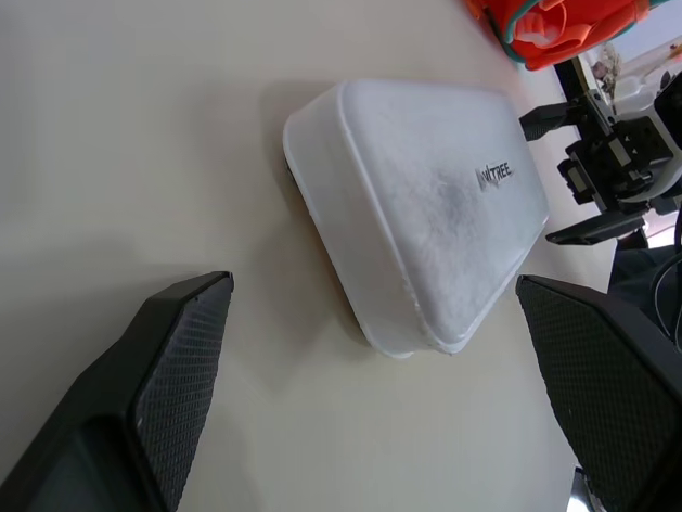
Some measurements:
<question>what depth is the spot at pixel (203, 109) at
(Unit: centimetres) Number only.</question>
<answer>11.3</answer>
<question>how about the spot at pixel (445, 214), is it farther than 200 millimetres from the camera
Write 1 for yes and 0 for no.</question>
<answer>0</answer>
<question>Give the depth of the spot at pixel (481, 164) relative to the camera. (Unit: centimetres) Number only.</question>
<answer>16.5</answer>
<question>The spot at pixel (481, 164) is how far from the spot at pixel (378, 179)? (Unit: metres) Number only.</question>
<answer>0.076</answer>
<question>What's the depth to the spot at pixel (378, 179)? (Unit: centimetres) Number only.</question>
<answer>10.6</answer>
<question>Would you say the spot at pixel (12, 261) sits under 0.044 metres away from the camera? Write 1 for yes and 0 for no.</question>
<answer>0</answer>
